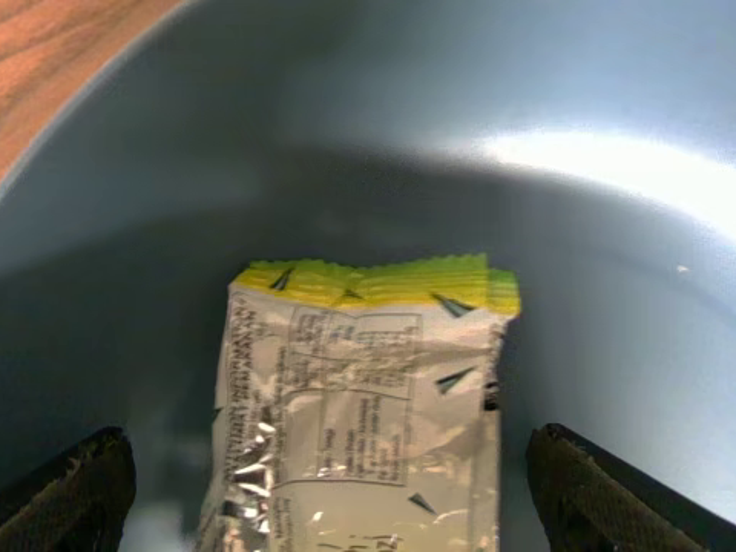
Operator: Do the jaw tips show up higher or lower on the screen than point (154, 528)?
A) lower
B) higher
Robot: B
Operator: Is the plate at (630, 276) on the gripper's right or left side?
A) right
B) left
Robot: A
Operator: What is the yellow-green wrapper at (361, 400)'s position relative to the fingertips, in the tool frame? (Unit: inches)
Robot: right: 0.3 inches, up: 0.6 inches, back: 0.1 inches
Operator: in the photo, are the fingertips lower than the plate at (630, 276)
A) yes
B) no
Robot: A
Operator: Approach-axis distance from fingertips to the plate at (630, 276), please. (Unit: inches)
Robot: 0.6 inches
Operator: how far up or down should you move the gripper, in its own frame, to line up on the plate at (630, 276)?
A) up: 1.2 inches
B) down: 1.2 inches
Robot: A
